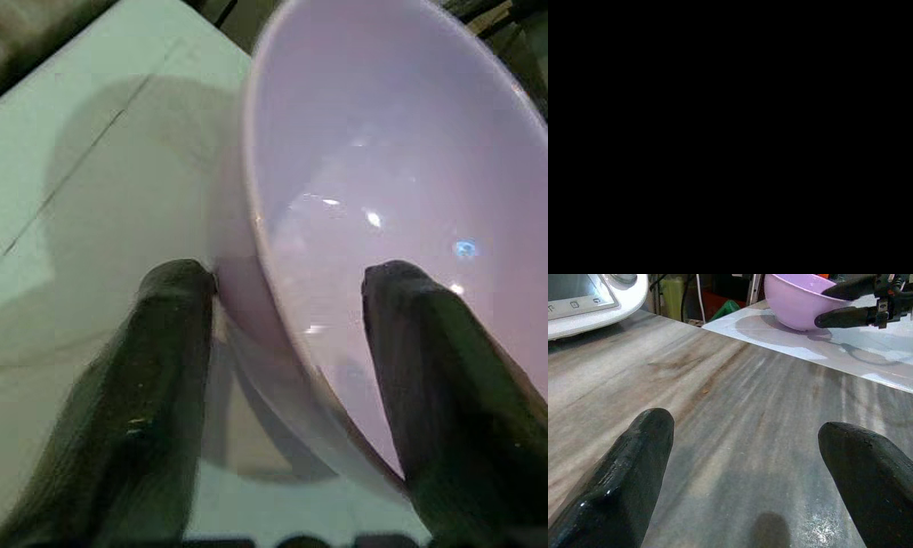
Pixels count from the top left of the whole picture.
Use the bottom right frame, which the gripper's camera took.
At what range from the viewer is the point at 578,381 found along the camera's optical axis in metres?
0.21

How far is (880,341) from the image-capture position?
0.37 m

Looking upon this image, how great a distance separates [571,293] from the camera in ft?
0.84

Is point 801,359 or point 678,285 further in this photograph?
point 678,285

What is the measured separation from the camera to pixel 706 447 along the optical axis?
0.16 m

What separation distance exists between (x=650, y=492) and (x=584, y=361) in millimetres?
226

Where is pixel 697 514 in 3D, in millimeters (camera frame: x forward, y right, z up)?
(122, -20, -56)

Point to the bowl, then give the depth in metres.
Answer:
(798, 302), 0.308 metres

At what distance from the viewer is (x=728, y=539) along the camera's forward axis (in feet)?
0.37

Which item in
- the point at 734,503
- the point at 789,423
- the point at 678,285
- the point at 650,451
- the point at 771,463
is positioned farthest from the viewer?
the point at 678,285

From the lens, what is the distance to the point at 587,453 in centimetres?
14.8

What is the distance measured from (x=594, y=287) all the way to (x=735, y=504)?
0.978 feet

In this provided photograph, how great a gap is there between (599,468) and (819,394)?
0.21 metres

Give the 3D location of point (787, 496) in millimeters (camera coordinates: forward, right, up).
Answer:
(135, 31, -52)

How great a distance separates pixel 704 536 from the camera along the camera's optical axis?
0.374 feet

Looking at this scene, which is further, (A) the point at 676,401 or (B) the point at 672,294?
(B) the point at 672,294

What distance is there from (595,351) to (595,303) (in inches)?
2.37

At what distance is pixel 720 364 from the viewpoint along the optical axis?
0.856ft
